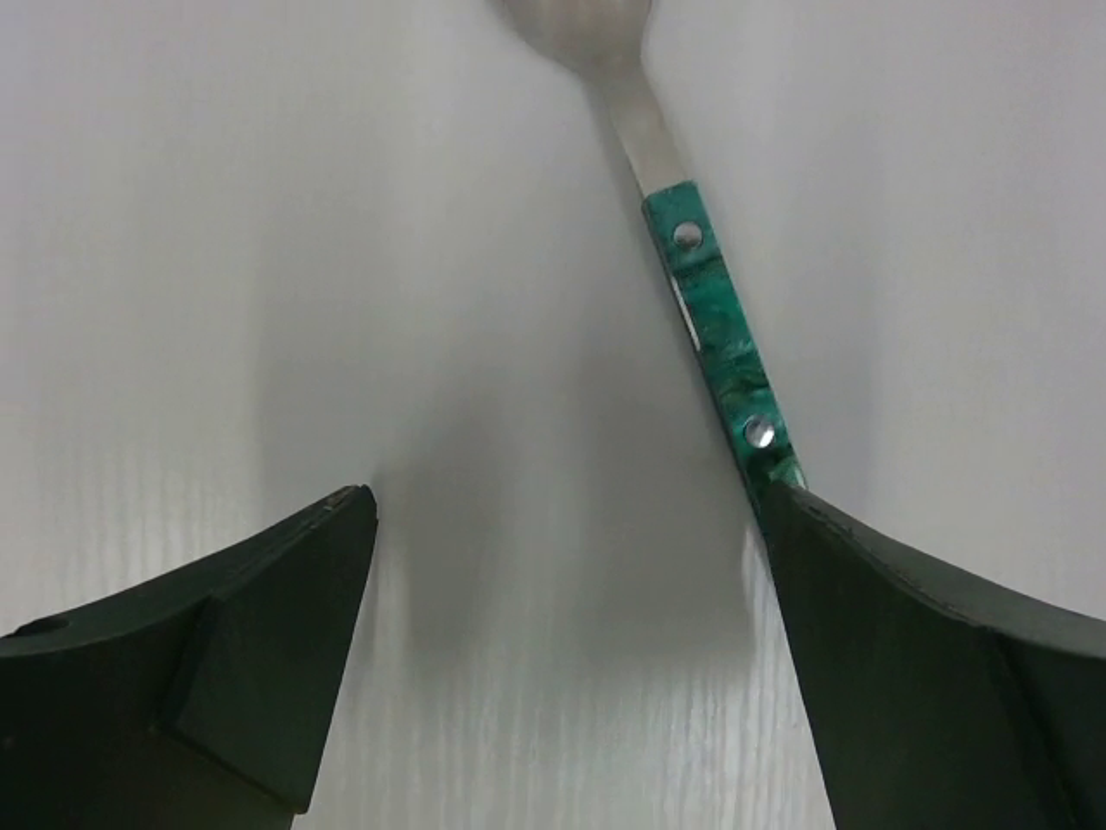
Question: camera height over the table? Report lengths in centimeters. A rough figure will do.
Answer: 15

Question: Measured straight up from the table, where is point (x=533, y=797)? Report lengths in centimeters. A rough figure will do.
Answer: 0

